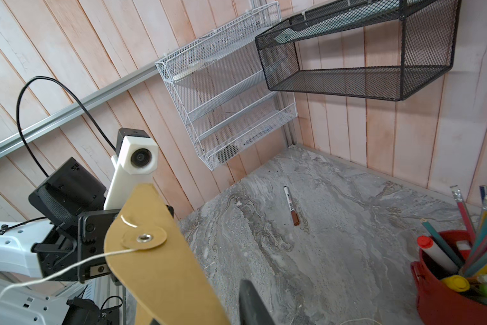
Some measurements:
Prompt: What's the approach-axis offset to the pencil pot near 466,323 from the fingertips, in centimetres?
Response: 9.3

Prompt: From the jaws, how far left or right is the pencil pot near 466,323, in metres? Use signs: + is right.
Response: +0.298

